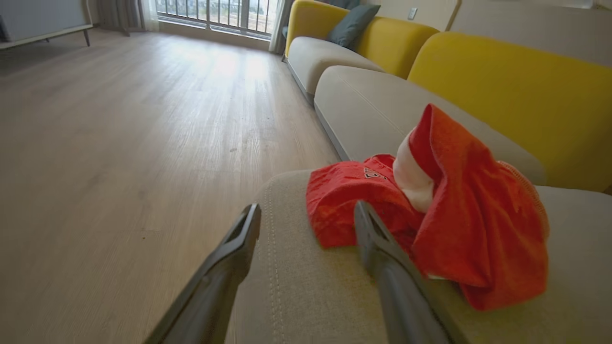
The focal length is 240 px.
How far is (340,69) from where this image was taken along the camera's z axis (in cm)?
129.0

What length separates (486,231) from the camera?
205 millimetres

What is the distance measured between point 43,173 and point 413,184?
3.566 feet

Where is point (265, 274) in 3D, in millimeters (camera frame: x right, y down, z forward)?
(-44, 115, 265)

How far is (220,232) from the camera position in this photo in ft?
2.277

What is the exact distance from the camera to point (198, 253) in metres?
0.626

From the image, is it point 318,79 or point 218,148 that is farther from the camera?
point 318,79

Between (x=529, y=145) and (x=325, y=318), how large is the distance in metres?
1.000

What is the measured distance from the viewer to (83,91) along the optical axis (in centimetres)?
124.9

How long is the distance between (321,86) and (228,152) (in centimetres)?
71.8

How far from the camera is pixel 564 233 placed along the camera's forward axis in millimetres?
375

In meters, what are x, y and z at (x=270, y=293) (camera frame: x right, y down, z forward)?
(-0.036, 0.127, 0.244)

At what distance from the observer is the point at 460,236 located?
20.3 centimetres

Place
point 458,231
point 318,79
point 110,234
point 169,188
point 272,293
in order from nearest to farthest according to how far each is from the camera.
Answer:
point 458,231
point 272,293
point 110,234
point 169,188
point 318,79

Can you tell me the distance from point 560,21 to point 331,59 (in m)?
1.160

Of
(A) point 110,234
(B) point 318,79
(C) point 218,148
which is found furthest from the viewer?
(B) point 318,79

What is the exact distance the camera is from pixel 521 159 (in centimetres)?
67.0

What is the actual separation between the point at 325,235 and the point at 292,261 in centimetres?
4.7

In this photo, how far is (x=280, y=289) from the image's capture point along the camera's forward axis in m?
0.241

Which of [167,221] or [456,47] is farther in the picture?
[456,47]

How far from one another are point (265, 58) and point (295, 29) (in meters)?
0.517

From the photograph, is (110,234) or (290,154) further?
(290,154)

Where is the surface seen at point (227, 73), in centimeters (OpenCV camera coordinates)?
(-65.8, -82.6, 199.4)
